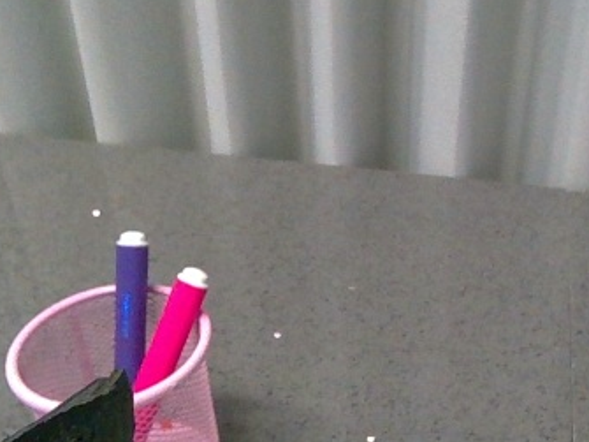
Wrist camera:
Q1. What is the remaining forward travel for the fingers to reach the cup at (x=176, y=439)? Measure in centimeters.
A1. about 15.1 centimeters

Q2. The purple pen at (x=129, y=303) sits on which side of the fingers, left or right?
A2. left

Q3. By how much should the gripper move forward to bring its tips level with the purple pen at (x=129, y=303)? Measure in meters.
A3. about 0.199 meters

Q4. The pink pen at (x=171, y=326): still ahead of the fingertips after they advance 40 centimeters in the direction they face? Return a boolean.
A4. false

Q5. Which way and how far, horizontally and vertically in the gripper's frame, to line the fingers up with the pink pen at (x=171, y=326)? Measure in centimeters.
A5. left 9.4 centimeters; down 11.8 centimeters

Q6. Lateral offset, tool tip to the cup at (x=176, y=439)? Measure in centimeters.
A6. left 9.0 centimeters

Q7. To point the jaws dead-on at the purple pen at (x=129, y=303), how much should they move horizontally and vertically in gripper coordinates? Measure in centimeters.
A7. left 11.8 centimeters; down 11.7 centimeters

